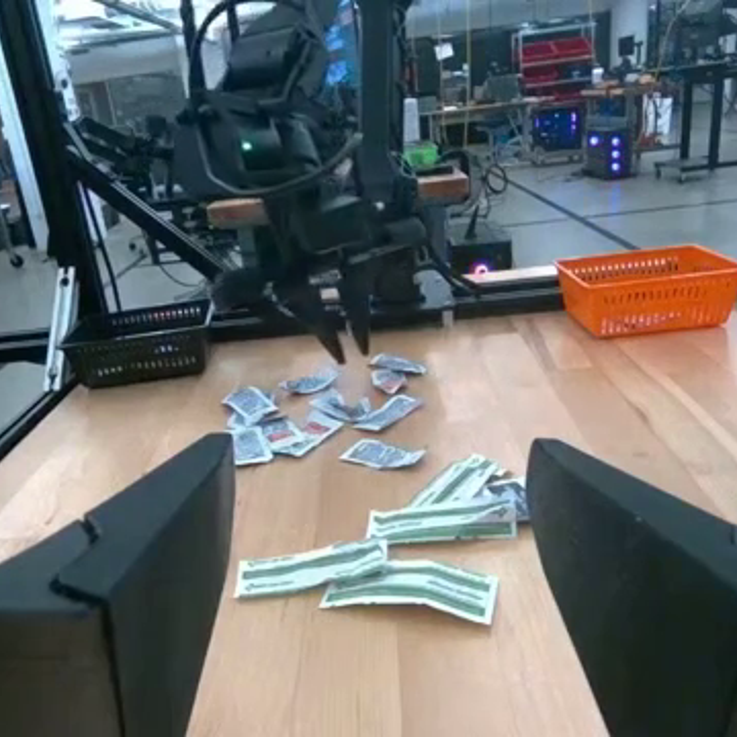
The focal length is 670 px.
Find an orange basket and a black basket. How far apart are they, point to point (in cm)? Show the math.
Orange basket: pixel (656, 289), depth ≈ 62.7 cm
Black basket: pixel (132, 347), depth ≈ 67.7 cm
Difference in the image plane ≈ 51.2 cm
Depth difference = 67.7 - 62.7 = 5.0 cm
Straight-line distance = sqrt(difference in the image plane^2 + depth difference^2) = sqrt(51.2^2 + 5.0^2) = 51.4 cm
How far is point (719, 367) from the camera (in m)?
0.554
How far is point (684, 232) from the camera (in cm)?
313.1
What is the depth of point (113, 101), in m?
4.442
